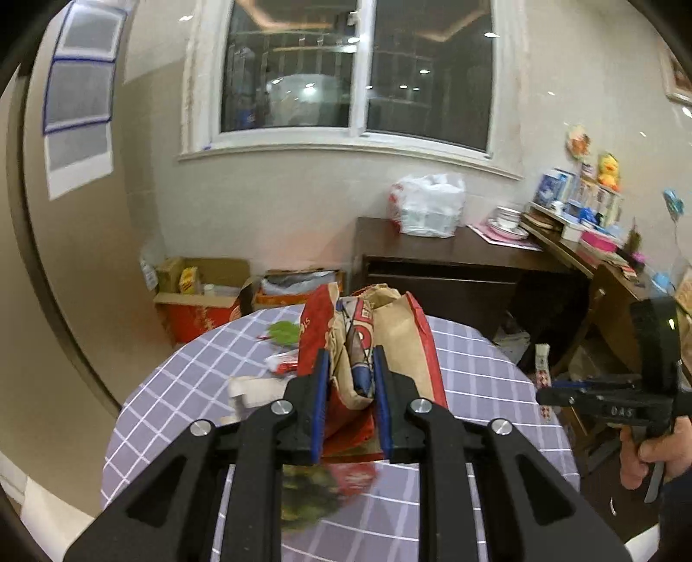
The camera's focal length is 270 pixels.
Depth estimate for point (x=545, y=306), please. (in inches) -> 38.5 inches.
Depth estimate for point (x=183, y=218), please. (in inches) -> 44.1 inches.
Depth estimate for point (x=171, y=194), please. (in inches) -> 41.2 inches.
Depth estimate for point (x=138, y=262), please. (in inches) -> 31.5 inches.
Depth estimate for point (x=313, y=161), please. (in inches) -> 40.2 inches.
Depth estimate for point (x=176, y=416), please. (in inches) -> 9.3 inches.
